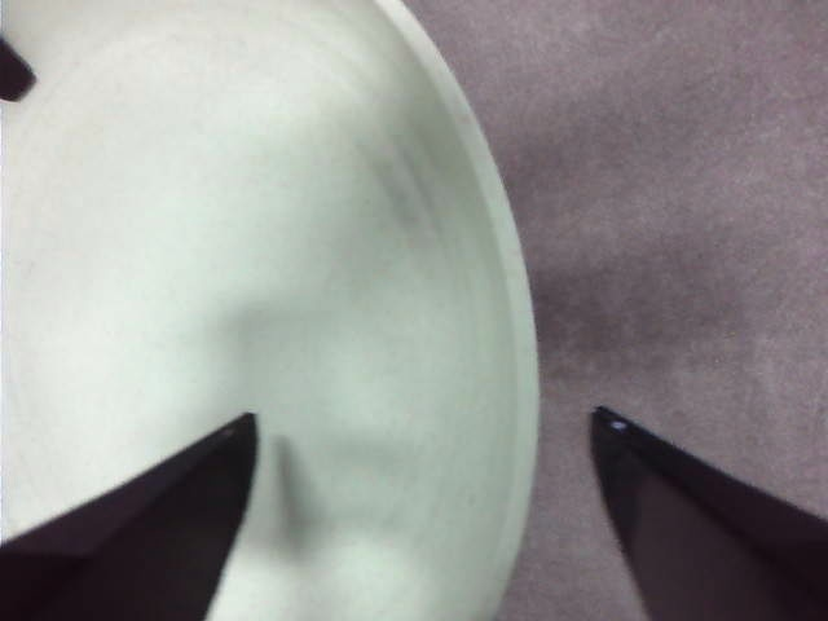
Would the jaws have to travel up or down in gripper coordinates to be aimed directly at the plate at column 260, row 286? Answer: up
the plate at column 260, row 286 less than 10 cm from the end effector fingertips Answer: yes
